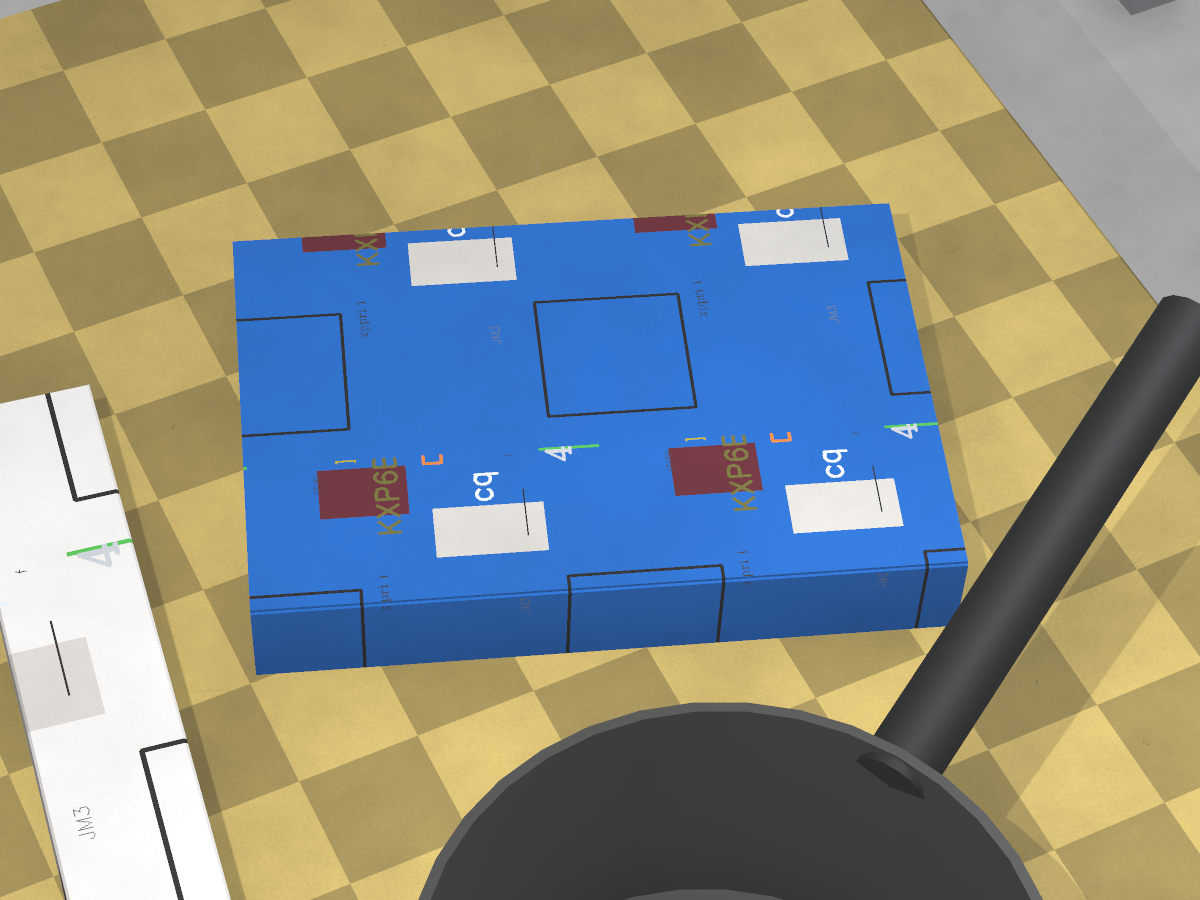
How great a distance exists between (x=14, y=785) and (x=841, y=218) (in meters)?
0.331

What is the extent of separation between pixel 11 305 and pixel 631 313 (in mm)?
212

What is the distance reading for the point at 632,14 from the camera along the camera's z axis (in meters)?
1.163

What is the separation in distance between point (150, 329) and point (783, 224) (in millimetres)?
215

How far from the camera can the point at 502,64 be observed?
114.4 cm

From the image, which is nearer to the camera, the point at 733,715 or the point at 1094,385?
the point at 733,715

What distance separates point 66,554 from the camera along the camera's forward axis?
95.8cm

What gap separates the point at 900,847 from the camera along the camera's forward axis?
2.889 feet

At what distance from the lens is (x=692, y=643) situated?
0.989m

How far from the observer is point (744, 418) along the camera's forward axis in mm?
1004

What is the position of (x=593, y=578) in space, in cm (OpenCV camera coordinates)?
(-0.2, 3.9, 96.3)

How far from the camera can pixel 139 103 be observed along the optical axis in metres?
1.127

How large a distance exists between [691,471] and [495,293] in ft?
0.314

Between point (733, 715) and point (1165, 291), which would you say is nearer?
point (733, 715)

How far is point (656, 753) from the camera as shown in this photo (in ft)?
2.861

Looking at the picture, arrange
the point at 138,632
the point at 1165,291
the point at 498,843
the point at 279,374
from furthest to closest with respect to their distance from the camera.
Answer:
1. the point at 1165,291
2. the point at 279,374
3. the point at 138,632
4. the point at 498,843

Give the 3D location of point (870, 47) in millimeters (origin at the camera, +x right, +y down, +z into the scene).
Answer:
(99, -147, 1156)
